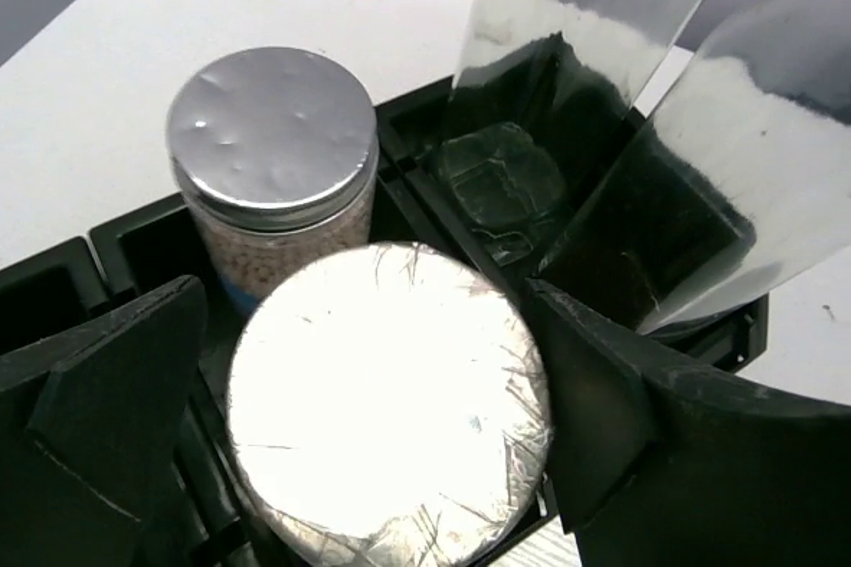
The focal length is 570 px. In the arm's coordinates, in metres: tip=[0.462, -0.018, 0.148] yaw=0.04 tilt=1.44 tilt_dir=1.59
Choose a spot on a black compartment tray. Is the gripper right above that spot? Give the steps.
Black compartment tray: pixel (3, 287)
Spot straight below the gripper: (337, 415)
Gap right in the picture: about -0.123 m
Gap up in the picture: about 0.022 m
Picture right, in the arm's axes = (cos(yaw), sin(yaw)) = (cos(0.04), sin(0.04)) = (0.999, 0.040)
Picture up, in the arm's axes = (-sin(yaw), cos(yaw)) = (-0.040, 0.999)
Move = gap right * picture right + gap up * picture up = -0.123 * (0.999, 0.040) + 0.022 * (-0.040, 0.999) = (-0.124, 0.017) m
Goal = tip + move = (0.462, -0.018) + (-0.124, 0.017) = (0.338, -0.001) m
Distance to move = sqrt((-0.124)^2 + 0.017^2) = 0.125 m
Lined up (within 0.02 m)? 0.125 >= 0.02, so no
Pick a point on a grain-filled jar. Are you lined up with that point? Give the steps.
Grain-filled jar: pixel (272, 164)
Spot straight below the gripper: (337, 415)
Gap right in the picture: about -0.024 m
Gap up in the picture: about 0.027 m
Picture right, in the arm's axes = (cos(yaw), sin(yaw)) = (cos(0.04), sin(0.04)) = (0.999, 0.040)
Picture up, in the arm's axes = (-sin(yaw), cos(yaw)) = (-0.040, 0.999)
Move = gap right * picture right + gap up * picture up = -0.024 * (0.999, 0.040) + 0.027 * (-0.040, 0.999) = (-0.025, 0.026) m
Goal = tip + move = (0.462, -0.018) + (-0.025, 0.026) = (0.437, 0.008) m
Distance to move = sqrt((-0.025)^2 + 0.026^2) = 0.036 m
Lined up (within 0.02 m)? 0.036 >= 0.02, so no
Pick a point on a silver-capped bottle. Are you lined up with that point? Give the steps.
Silver-capped bottle: pixel (389, 409)
Spot straight below the gripper: (337, 415)
Gap right in the picture: about 0.004 m
Gap up in the picture: about -0.038 m
Picture right, in the arm's axes = (cos(yaw), sin(yaw)) = (cos(0.04), sin(0.04)) = (0.999, 0.040)
Picture up, in the arm's axes = (-sin(yaw), cos(yaw)) = (-0.040, 0.999)
Move = gap right * picture right + gap up * picture up = 0.004 * (0.999, 0.040) + (-0.038) * (-0.040, 0.999) = (0.006, -0.038) m
Goal = tip + move = (0.462, -0.018) + (0.006, -0.038) = (0.468, -0.056) m
Distance to move = sqrt(0.006^2 + (-0.038)^2) = 0.038 m
Lined up (within 0.02 m)? 0.038 >= 0.02, so no
